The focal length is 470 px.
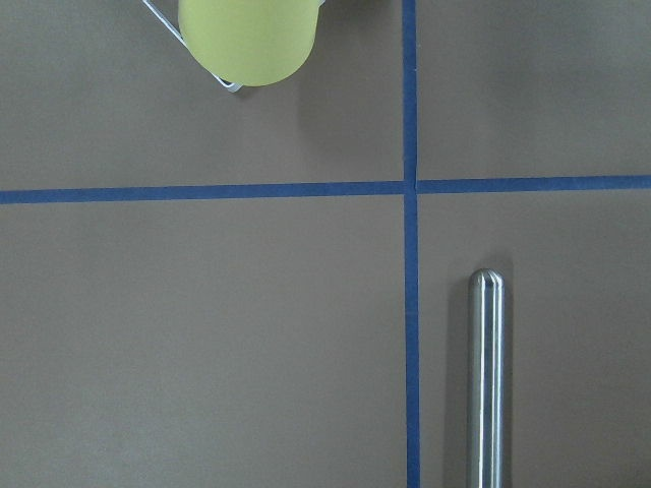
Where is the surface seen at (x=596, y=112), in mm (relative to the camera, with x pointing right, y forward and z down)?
(193, 337, -96)

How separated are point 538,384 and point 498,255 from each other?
0.331 ft

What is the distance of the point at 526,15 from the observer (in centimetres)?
33.4

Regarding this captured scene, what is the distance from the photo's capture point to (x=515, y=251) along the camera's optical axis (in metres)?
0.345

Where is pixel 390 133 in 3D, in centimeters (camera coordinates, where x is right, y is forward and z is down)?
(4.6, 34.3, -8.2)

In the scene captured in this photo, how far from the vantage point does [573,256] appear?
1.128 ft

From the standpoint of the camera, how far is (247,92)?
0.344m

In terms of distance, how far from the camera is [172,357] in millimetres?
358

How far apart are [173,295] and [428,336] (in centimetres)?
19.3

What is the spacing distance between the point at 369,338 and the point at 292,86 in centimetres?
19.3

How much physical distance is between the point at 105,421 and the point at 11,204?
0.587 feet

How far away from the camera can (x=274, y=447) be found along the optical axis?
0.360 meters

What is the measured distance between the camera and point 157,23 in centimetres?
34.3

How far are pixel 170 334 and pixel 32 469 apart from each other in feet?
0.510

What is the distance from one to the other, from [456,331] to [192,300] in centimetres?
19.8

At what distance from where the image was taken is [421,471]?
0.357m

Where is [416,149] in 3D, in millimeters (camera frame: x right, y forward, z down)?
(65, 343, -70)

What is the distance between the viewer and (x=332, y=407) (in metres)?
0.357
